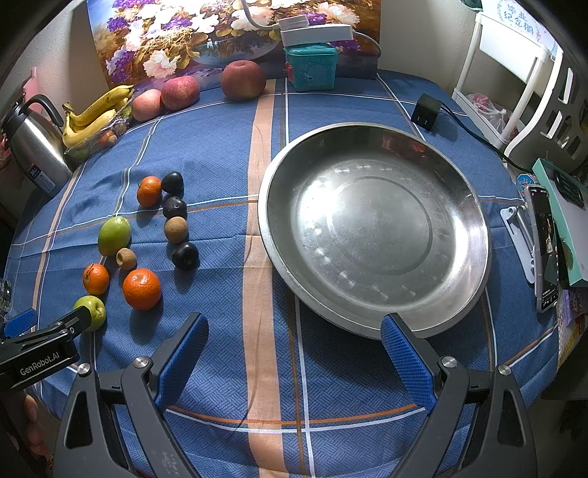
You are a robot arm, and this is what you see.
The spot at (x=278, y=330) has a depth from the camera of 0.178 m.
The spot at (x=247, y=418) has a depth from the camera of 0.145 m.
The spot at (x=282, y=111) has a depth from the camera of 0.290 m.
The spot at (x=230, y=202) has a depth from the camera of 0.230 m.
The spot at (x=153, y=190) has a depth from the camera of 0.220 m.
